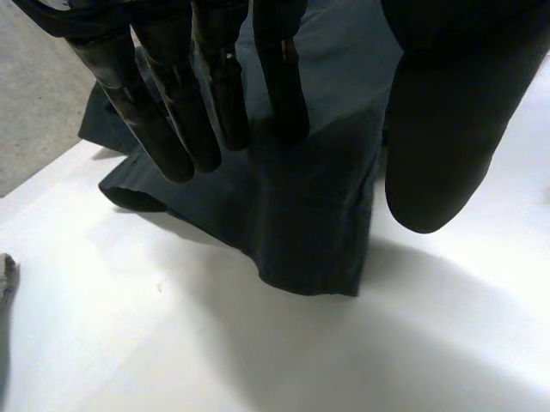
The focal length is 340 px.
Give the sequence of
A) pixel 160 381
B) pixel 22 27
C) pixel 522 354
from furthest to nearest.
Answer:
pixel 22 27 → pixel 160 381 → pixel 522 354

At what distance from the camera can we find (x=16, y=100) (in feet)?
1.701

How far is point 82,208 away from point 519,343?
0.359 meters

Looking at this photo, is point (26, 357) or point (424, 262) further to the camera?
point (26, 357)

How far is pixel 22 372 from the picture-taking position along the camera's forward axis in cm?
18.8

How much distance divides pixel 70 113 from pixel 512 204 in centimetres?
64.9

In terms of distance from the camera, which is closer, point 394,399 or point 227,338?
point 394,399

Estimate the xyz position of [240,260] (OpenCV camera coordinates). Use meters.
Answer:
(-0.019, 0.027, 0.178)

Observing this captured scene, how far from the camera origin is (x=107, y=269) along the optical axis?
0.229 meters

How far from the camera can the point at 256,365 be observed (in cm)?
13.2

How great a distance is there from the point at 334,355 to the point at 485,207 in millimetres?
90

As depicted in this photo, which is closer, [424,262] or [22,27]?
[424,262]

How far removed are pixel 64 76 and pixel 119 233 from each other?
1.445 feet

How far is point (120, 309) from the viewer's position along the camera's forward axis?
7.56 inches

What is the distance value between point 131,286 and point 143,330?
0.041 metres

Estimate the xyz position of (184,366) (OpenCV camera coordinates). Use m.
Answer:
(-0.040, 0.069, 0.145)

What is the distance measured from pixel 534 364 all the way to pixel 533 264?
3.6 cm

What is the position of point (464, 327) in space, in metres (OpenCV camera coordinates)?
(0.064, 0.040, 0.113)

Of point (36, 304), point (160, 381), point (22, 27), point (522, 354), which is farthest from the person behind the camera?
point (22, 27)

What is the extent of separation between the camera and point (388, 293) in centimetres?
13.2

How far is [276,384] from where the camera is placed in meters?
0.123

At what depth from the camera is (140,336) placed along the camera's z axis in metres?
0.170

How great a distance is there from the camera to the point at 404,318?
0.402 feet
